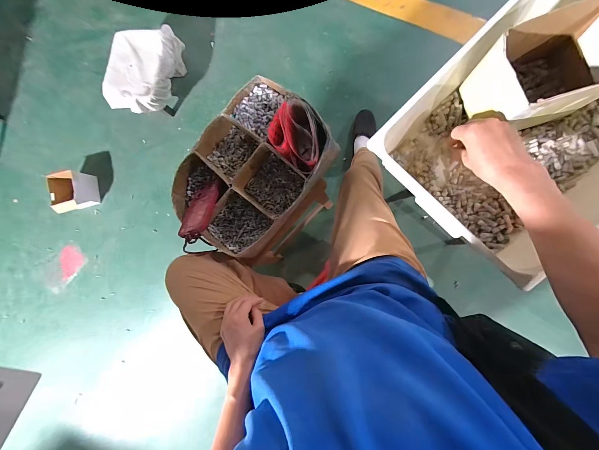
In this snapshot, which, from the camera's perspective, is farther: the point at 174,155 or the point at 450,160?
the point at 174,155

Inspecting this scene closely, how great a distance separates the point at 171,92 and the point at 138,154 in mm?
309

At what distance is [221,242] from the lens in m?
0.64

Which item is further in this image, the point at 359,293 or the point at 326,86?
the point at 326,86

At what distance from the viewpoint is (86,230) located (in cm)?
118.6

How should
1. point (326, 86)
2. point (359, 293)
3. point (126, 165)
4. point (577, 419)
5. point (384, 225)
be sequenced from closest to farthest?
point (577, 419) < point (359, 293) < point (384, 225) < point (326, 86) < point (126, 165)

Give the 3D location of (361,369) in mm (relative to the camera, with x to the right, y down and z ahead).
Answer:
(61, 142, 257)

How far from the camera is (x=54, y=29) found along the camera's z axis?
1224 mm

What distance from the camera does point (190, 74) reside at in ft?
3.73

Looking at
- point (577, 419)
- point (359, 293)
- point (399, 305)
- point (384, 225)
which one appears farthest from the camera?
point (384, 225)

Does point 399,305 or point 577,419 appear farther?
point 399,305

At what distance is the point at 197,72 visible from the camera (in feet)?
3.71

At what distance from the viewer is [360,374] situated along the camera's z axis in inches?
9.88

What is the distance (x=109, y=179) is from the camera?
47.44 inches

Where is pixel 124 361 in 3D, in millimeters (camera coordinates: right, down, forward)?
(-806, 627, 1202)

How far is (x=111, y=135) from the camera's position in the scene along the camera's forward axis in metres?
1.16

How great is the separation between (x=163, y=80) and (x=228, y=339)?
1.04m

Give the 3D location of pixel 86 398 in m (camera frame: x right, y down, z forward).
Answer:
(-1.043, 0.850, 1.281)

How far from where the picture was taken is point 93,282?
1.19 metres

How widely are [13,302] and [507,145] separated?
1868 mm

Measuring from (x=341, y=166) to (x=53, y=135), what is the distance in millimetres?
1323

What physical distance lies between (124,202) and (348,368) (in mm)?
1243

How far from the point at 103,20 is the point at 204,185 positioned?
4.047 ft
